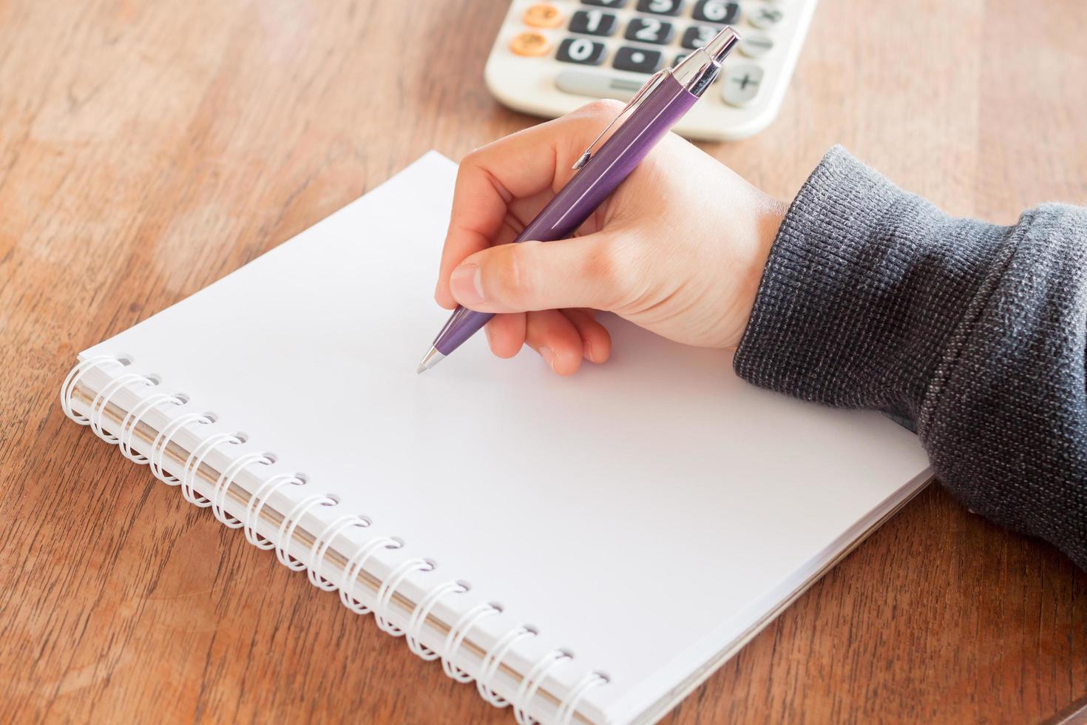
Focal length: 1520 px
| range to the gray calculator key near (597, 85) | 0.542 metres |
| depth to the silver pen clip near (621, 113) | 0.439 metres |
| depth at pixel (265, 319) | 0.459 metres |
